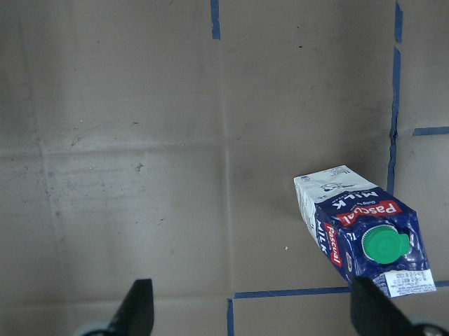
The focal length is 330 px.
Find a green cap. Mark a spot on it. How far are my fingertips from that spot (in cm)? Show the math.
Where the fingertips would meet: at (249, 285), depth ~ 16.0 cm
Green cap: at (384, 245), depth ~ 27.7 cm
Ahead = object depth - fingertip depth = 27.7 - 16.0 = 11.7 cm
Right of the fingertips ~ 12.2 cm
Down from the fingertips ~ 0.8 cm
Total distance = sqrt(ahead**2 + right**2 + down**2) = sqrt(11.7**2 + 12.2**2 + 0.8**2) = 16.9 cm
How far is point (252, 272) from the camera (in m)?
0.493
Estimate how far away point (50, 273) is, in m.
0.489
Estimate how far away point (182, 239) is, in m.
0.480
